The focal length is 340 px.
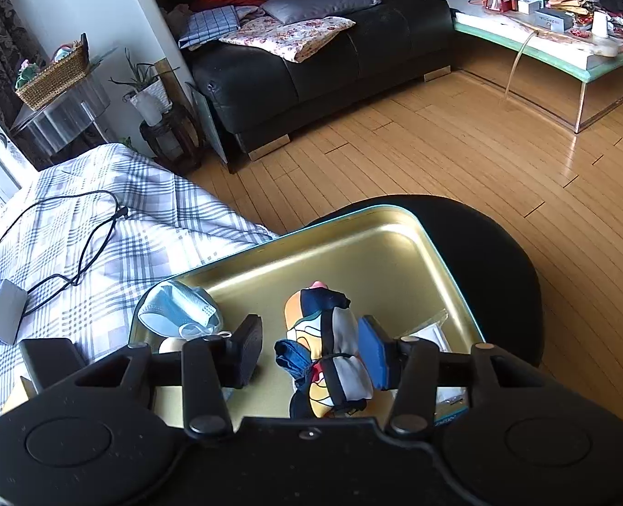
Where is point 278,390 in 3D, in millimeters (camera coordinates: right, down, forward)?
(-27, 113, 266)

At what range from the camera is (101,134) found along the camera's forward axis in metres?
0.899

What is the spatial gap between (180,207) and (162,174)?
12.3 centimetres

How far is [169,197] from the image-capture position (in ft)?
1.864

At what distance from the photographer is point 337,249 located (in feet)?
1.112

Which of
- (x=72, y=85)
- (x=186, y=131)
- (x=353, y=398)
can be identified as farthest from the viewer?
(x=186, y=131)

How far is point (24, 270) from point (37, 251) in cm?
4.6

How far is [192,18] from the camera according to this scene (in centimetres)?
118.7

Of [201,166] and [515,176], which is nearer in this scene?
[515,176]

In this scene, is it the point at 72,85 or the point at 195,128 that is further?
the point at 195,128

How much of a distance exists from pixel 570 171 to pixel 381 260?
86.4cm

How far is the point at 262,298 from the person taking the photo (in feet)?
1.076

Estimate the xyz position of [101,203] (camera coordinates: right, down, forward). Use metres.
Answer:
(-0.375, -0.086, 0.524)

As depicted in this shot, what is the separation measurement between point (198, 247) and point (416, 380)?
39.3 cm

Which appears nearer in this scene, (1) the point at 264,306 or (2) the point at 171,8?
(1) the point at 264,306

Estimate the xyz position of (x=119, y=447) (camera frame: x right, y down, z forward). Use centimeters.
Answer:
(-3.3, 3.4, 4.5)

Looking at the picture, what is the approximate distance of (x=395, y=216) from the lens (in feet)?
1.051

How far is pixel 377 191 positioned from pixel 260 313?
692mm

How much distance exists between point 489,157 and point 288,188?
0.623 metres

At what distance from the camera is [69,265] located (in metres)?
0.441

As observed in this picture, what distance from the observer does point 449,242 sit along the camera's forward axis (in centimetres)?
40.5

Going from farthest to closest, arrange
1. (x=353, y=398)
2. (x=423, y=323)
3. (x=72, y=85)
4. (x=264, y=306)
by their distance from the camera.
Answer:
(x=72, y=85) > (x=264, y=306) > (x=423, y=323) > (x=353, y=398)

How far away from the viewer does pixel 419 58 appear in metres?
1.147
